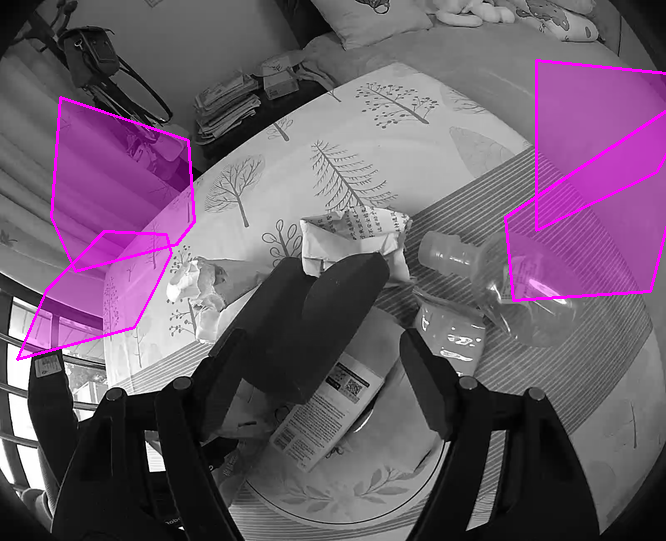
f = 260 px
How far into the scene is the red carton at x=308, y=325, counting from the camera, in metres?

0.13 m

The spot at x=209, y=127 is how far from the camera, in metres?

0.70 m

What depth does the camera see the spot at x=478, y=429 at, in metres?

0.05 m

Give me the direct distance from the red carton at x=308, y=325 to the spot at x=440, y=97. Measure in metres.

0.29 m

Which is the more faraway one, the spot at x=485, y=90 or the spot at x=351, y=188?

the spot at x=485, y=90

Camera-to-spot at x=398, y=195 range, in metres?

0.21 m

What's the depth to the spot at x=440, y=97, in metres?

0.24 m

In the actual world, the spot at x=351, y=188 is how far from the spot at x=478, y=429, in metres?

0.21 m

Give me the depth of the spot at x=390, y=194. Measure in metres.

0.21 m

